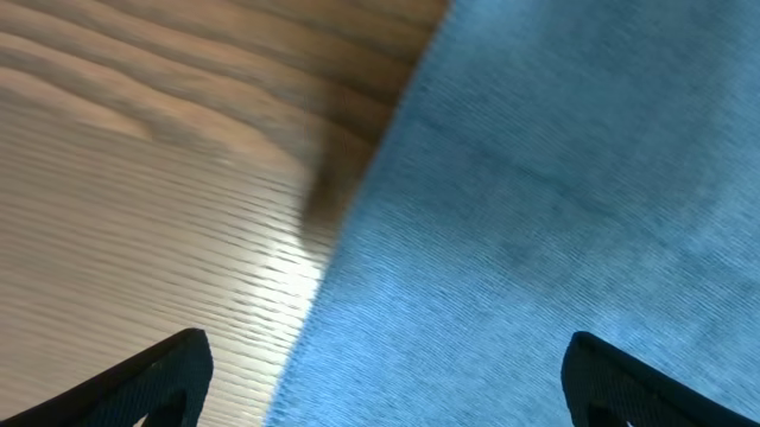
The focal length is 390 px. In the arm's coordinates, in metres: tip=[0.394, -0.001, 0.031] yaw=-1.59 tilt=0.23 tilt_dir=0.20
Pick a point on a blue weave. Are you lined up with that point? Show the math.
Blue weave: pixel (552, 220)
Where the gripper would land: (386, 282)
Offset right in the image ≈ 0.055 m
Offset up in the image ≈ 0.024 m
Image right, in the arm's axes = (cos(yaw), sin(yaw)) = (cos(-1.59), sin(-1.59)) = (-0.019, -1.000)
Image up, in the arm's axes = (-sin(yaw), cos(yaw)) = (1.000, -0.019)
Move = offset right * image right + offset up * image up = 0.055 * (-0.019, -1.000) + 0.024 * (1.000, -0.019) = (0.023, -0.055) m
New position = tip + move = (0.394, -0.001) + (0.023, -0.055) = (0.417, -0.056) m
Length of the move = sqrt(0.023^2 + (-0.055)^2) = 0.060 m
Lined up (within 0.02 m)? 0.060 >= 0.02, so no
